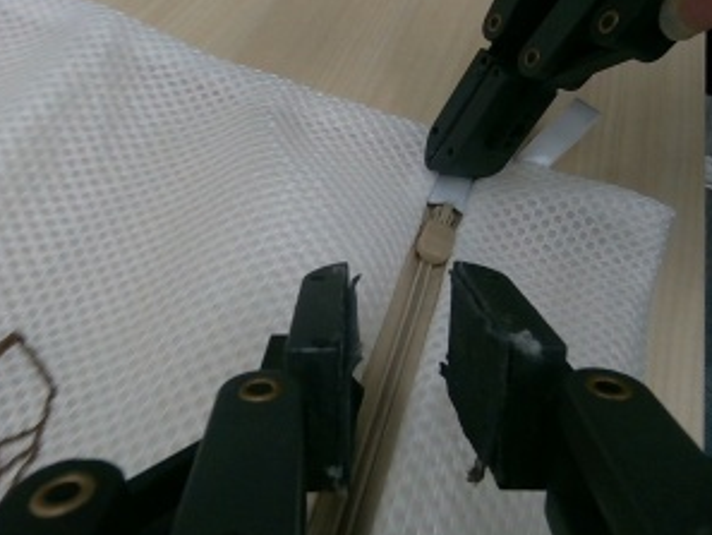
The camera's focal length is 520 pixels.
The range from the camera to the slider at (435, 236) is 16.5 cm.
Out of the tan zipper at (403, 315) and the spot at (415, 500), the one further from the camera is the tan zipper at (403, 315).
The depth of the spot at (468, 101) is 16.1 cm.
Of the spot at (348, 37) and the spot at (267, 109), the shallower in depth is the spot at (267, 109).
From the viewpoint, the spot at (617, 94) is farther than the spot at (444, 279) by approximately 6.8 cm.
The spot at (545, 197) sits 17.2 cm from the camera.
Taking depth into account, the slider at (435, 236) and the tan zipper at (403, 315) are 3.1 cm apart.
